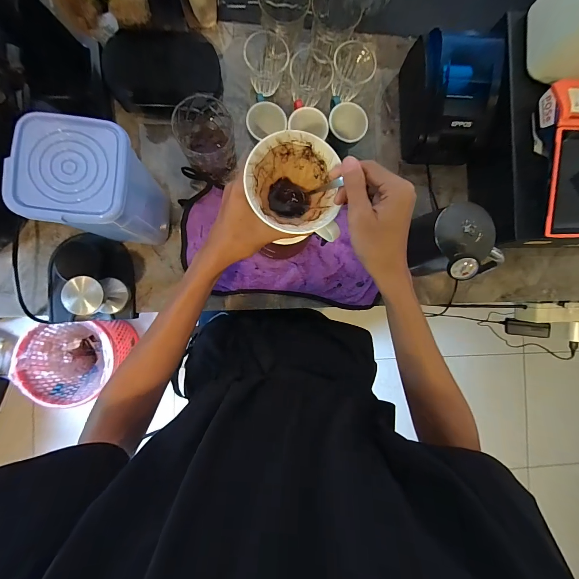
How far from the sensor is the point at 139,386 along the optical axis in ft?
1.06

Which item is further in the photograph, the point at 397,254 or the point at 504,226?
the point at 504,226

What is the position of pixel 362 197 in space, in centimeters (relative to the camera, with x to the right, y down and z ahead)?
(7.0, -8.9, 27.8)

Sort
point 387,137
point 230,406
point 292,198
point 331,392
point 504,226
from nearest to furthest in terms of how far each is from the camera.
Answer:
point 230,406 < point 331,392 < point 292,198 < point 504,226 < point 387,137

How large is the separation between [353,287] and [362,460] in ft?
1.01

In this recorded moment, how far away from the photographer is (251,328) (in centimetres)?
45.6

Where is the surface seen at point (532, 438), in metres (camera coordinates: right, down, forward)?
(1.333, 0.820, 1.583)

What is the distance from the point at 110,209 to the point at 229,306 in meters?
0.24

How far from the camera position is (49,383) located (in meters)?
1.08

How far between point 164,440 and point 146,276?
0.949 ft

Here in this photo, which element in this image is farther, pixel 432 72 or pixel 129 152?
pixel 432 72

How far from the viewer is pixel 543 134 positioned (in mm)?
429

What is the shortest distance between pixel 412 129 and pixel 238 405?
1.664 feet

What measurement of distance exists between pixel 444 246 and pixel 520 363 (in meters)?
1.73

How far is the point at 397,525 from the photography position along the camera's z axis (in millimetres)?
212

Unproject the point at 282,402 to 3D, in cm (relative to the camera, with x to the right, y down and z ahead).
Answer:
(-0.7, 11.9, 30.3)

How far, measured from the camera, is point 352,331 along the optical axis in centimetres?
51.0

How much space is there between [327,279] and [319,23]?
1.348 feet

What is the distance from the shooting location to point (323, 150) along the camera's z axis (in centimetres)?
33.1

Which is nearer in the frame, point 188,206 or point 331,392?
point 331,392

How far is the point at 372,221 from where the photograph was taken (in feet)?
0.89

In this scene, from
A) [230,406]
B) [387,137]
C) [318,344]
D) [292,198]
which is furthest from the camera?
[387,137]

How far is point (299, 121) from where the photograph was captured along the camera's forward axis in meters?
0.45
